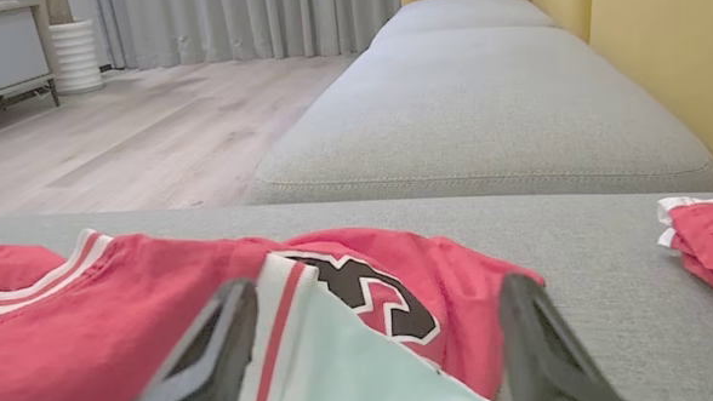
Operator: please estimate depth for the spot at (473, 82)
Robot: Roughly 90.3 centimeters
Operator: Guess how far the spot at (112, 258) is from the lens.
Robot: Roughly 21.7 centimeters
Operator: From where this photo was taken, how far away is the spot at (132, 171)?
Robot: Roughly 195.0 centimeters
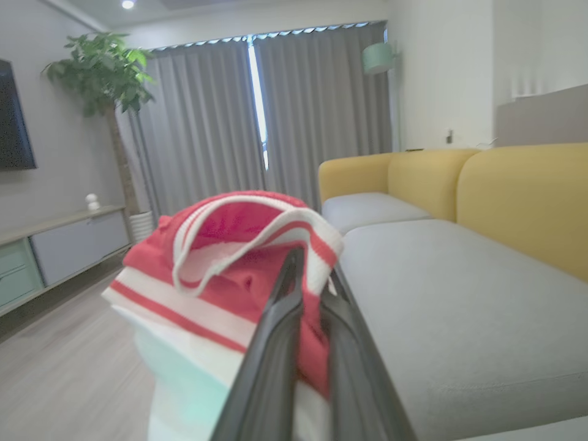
Operator: please estimate depth for the spot at (16, 377)
Robot: Roughly 122.0 centimeters
Operator: Guess how far the spot at (289, 16) is from the lens.
Robot: Roughly 328.6 centimeters
Operator: From where this photo was taken, how far away is the spot at (572, 204)?
Robot: Roughly 79.0 centimeters
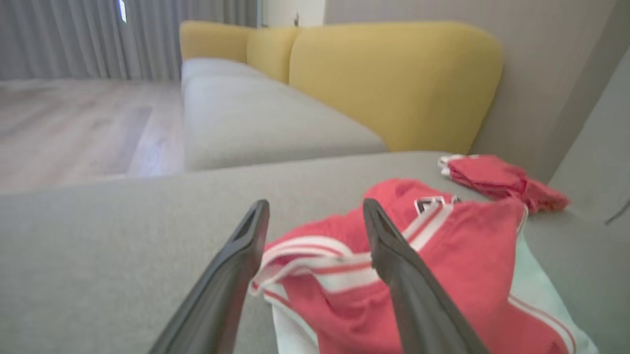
Operator: please estimate depth for the spot at (143, 113)
Robot: Roughly 176.1 centimeters
Operator: Guess how far the spot at (279, 181) is from the lens.
Robot: Roughly 34.4 centimeters
Operator: From where this photo was taken, how far away is the spot at (536, 15)?
Robot: Roughly 65.2 centimeters
